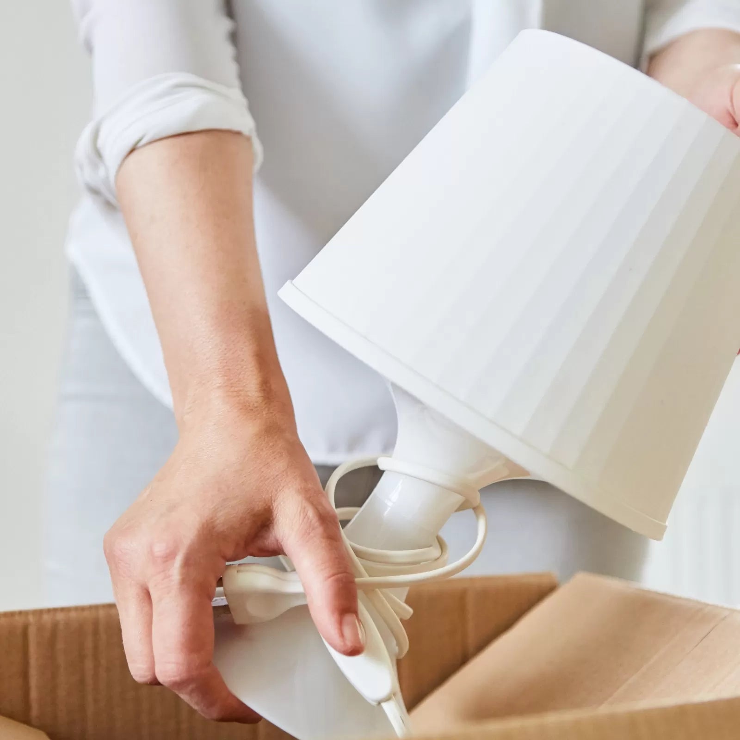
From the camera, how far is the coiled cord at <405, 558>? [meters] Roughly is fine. Roughly 0.63 m from the viewpoint.
